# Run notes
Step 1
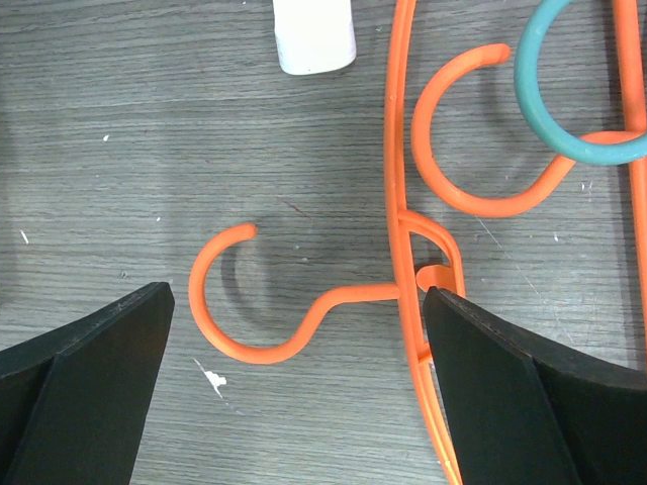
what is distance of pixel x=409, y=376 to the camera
7.9 in

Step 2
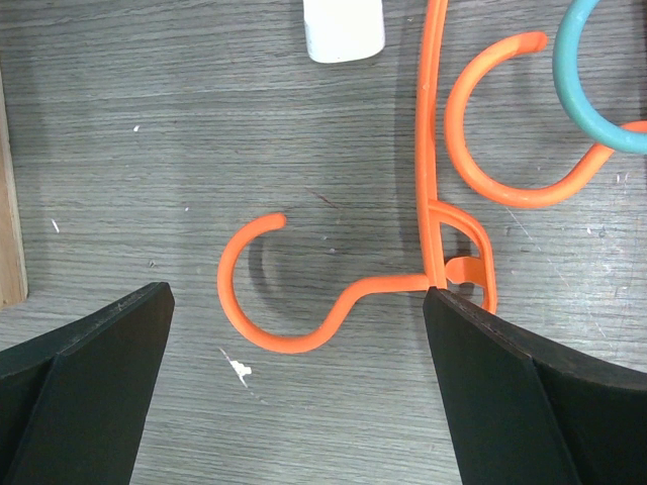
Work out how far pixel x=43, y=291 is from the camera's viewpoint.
9.0 in

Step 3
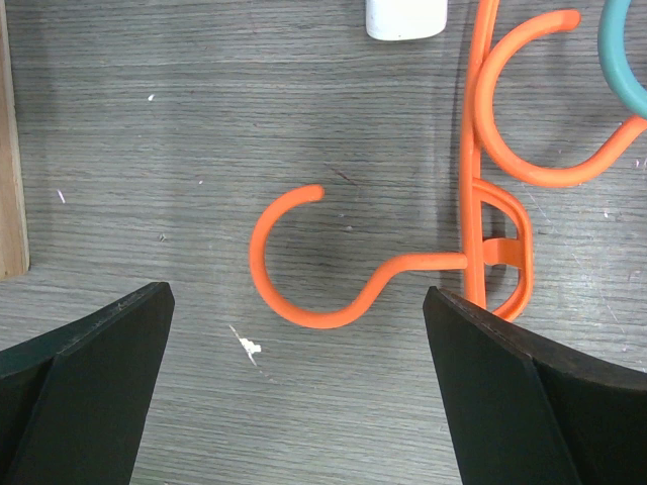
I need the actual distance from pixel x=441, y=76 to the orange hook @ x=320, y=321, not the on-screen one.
4.5 in

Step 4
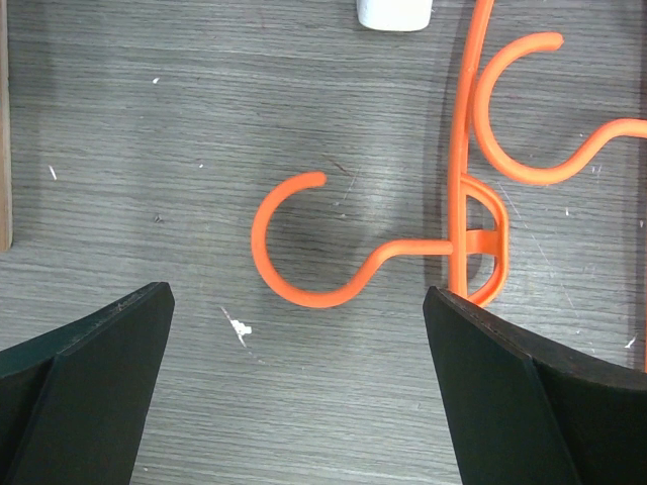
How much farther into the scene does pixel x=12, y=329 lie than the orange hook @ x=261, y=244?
1.2 in

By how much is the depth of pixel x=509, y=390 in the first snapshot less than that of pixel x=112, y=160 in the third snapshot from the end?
4.7 in

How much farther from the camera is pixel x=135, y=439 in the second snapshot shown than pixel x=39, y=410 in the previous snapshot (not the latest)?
1.7 in

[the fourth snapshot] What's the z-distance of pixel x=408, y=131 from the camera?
8.1 in

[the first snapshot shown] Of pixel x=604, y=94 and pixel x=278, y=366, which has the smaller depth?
pixel x=604, y=94

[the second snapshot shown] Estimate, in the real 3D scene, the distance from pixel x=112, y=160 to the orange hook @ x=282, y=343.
4.9 in

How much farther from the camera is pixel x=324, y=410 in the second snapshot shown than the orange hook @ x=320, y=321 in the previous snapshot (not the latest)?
1.2 in

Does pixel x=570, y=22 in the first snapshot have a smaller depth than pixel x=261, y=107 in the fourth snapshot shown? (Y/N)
Y

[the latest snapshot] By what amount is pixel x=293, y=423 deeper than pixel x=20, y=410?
6.1 in

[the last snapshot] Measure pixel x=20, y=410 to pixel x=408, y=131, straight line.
7.1 in

